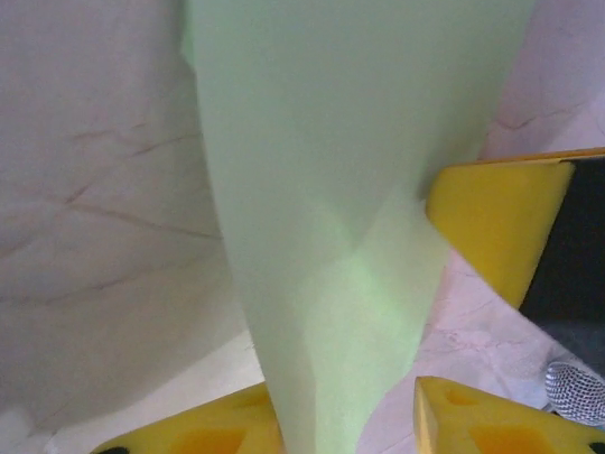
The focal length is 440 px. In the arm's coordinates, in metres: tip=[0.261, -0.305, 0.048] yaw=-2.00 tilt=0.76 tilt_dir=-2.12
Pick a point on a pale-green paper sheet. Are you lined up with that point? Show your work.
Pale-green paper sheet: at (350, 77)
Where the gripper would land if lowered straight down: (280, 333)
Error right in the image ~ 0.024 m
Error up in the image ~ 0.057 m
Image right, in the arm's axes = (cos(yaw), sin(yaw)) = (cos(-2.00), sin(-2.00)) = (-0.416, -0.909)
Image up, in the arm's axes = (-sin(yaw), cos(yaw)) = (0.909, -0.416)
Move = error right * image right + error up * image up = 0.024 * (-0.416, -0.909) + 0.057 * (0.909, -0.416) = (0.042, -0.046) m
Target = tip + move = (0.261, -0.305) + (0.042, -0.046) = (0.303, -0.351) m
Length of the move = sqrt(0.042**2 + (-0.046)**2) = 0.062 m
Lined up (within 0.02 m)? 0.062 >= 0.02, so no
